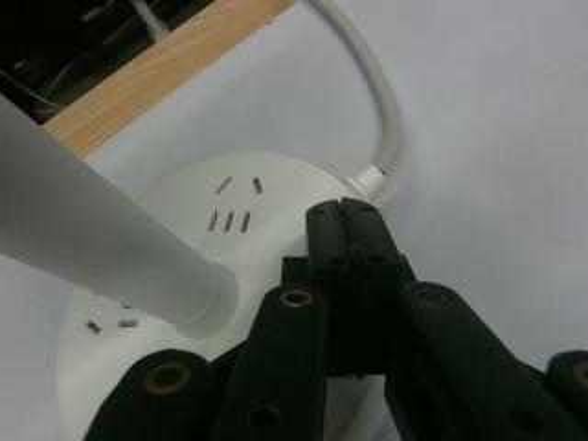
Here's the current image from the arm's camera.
Q1. What depth would a depth sensor at the camera report for the tapering stem at pixel <50, 212>? [metres]
A1. approximately 0.071 m

Q2. Work out how far the point at <21, 204> is from the camera's viewpoint. [metres]
A2. approximately 0.067 m

Q3. What's the distance from my viewpoint to the point at <133, 22>? [metres]
A3. approximately 1.577 m

Q4. Which is closest to the camera between the point at <574, 232> and the point at <252, 21>?
A4. the point at <574, 232>

Q5. Straight-line distance, the point at <256, 190> to the tapering stem at pixel <50, 212>? [metres]
A5. approximately 0.077 m

Q6. distance camera the point at <256, 190>
[metres]
A6. approximately 0.141 m

Q7. Which of these is closer to the viewer: the point at <2, 65> or the point at <313, 274>?
A7. the point at <313, 274>

Q8. What distance is there between the point at <21, 204> and the point at <313, 274>? [metres]
A8. approximately 0.052 m

